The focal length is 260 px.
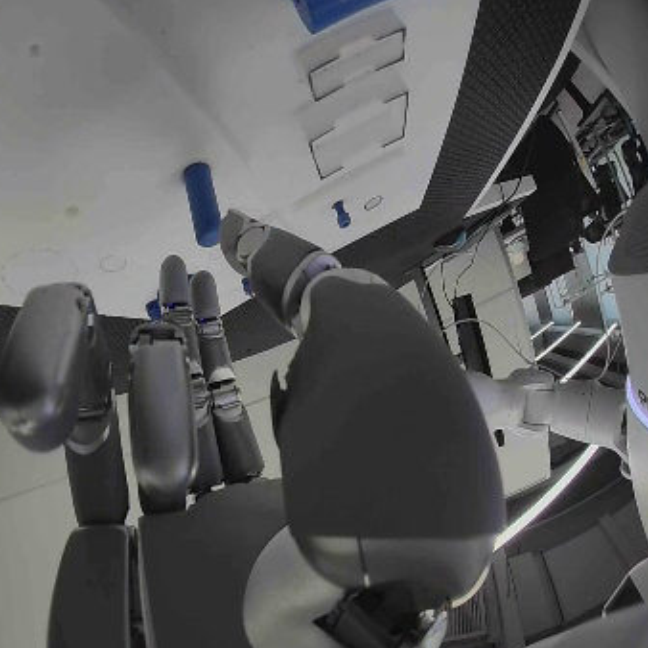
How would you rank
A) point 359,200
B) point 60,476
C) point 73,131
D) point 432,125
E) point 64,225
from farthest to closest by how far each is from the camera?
1. point 60,476
2. point 359,200
3. point 432,125
4. point 64,225
5. point 73,131

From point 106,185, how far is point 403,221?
1.312ft

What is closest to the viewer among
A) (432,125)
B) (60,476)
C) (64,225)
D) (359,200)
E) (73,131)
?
(73,131)

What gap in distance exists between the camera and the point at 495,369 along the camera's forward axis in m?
1.233

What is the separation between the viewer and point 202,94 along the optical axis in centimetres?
9.7

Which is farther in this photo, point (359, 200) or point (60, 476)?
point (60, 476)

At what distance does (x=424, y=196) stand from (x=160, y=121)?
34.7 centimetres

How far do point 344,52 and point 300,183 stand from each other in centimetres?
10.1

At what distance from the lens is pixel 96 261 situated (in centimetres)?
14.5

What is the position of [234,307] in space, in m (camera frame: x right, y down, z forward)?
(-0.149, -0.023, 0.411)

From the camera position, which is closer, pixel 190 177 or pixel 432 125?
pixel 190 177

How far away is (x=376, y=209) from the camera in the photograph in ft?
0.997

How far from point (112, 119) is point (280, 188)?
13.1 cm

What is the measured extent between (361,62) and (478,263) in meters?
1.418

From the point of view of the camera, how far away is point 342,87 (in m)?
0.121

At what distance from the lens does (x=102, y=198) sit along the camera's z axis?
4.22 inches

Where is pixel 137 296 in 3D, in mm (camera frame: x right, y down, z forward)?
(-195, -25, 221)

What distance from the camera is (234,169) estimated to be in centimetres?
15.2

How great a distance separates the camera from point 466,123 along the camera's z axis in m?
0.219

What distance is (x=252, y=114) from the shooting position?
4.81 inches

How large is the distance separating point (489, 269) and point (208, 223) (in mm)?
1509

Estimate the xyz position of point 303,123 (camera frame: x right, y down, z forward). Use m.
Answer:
(-0.008, -0.097, 0.138)
